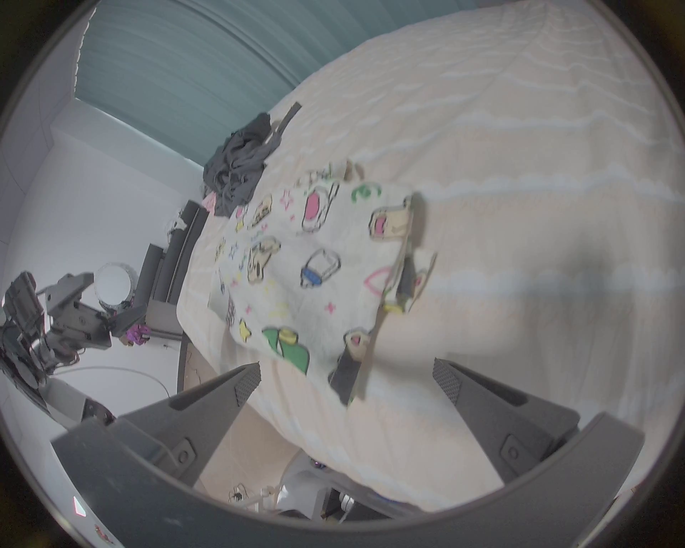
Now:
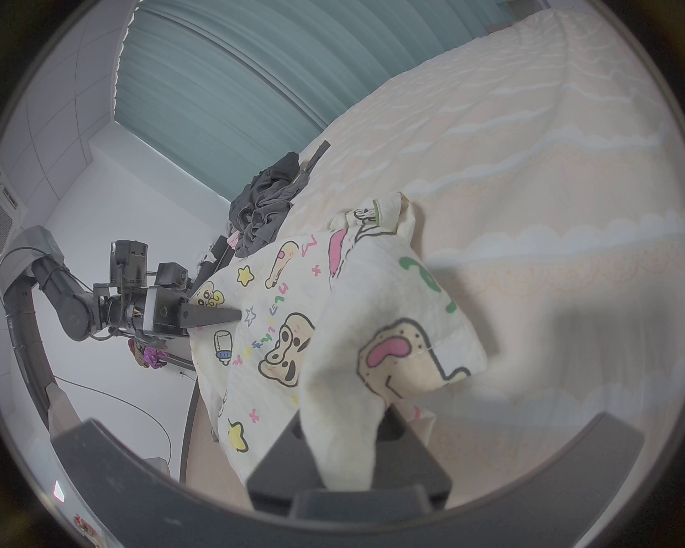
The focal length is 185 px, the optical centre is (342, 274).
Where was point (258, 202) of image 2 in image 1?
[232, 163]
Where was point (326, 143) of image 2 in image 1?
[298, 105]
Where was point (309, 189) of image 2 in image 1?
[282, 151]
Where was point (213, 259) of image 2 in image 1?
[183, 225]
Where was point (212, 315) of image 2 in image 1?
moved
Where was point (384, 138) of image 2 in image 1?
[348, 107]
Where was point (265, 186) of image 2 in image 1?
[238, 147]
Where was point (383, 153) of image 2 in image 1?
[345, 122]
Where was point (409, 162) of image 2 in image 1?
[362, 133]
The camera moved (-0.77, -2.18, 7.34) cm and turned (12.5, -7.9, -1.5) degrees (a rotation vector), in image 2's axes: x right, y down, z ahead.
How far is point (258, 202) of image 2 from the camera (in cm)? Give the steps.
In image 1: (232, 163)
Lens distortion: too large to triangulate
Estimated depth ≈ 51.7 cm
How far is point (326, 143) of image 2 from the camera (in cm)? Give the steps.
In image 1: (298, 105)
Lens distortion: too large to triangulate
Estimated depth ≈ 55.1 cm
